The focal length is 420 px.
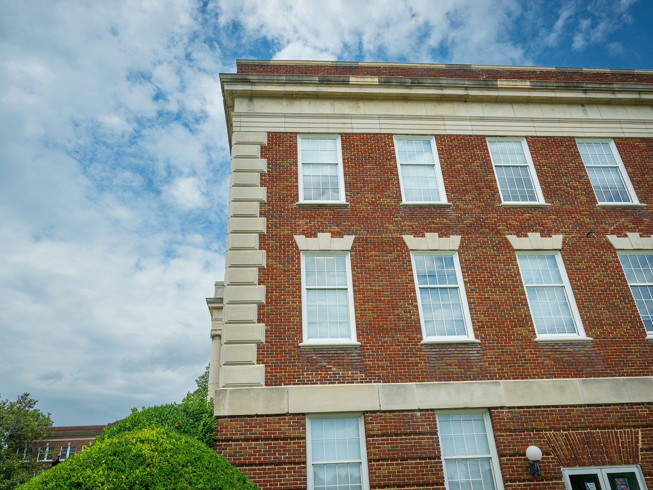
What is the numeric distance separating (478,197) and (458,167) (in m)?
1.14

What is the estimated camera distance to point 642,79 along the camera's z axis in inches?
600

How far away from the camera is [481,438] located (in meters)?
9.97

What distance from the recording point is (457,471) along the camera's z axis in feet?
31.5

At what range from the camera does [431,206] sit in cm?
1226

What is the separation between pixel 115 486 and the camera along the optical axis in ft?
20.2

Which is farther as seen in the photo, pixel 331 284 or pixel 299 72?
pixel 299 72

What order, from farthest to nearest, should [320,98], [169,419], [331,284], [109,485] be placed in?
1. [320,98]
2. [331,284]
3. [169,419]
4. [109,485]

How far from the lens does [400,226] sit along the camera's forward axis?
1189 centimetres

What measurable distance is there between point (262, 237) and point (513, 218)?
286 inches

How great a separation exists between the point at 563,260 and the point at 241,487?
10.1 m

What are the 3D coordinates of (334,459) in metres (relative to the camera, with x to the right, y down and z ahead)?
(0.17, 4.84, 9.50)

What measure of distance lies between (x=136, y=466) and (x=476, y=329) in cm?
816

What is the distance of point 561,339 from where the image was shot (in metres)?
10.9

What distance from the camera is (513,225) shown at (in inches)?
481

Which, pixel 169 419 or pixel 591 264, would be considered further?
pixel 591 264

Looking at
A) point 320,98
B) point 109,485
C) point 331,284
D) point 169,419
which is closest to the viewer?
point 109,485

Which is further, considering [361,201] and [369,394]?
[361,201]

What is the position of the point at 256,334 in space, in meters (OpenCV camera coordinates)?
(-1.72, 2.19, 10.24)

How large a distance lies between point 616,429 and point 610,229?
18.4 feet

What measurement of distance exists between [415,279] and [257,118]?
6.82 metres

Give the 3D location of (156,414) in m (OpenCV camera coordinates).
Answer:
(-3.88, 3.86, 9.56)

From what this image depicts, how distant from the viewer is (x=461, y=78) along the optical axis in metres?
14.3
